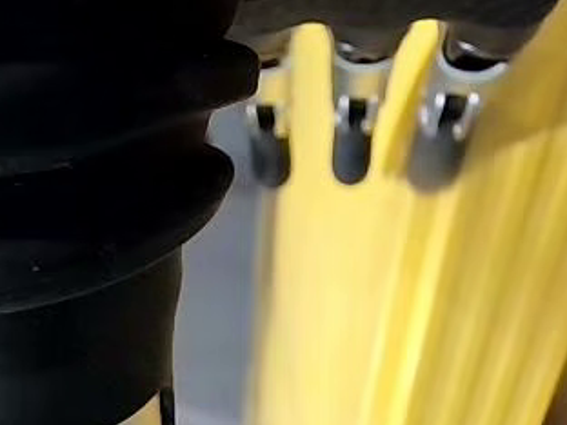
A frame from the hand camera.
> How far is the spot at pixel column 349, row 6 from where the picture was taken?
That's 8 centimeters.
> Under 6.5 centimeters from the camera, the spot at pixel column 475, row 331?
no
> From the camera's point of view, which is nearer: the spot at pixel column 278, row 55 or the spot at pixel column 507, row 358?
The spot at pixel column 278, row 55.
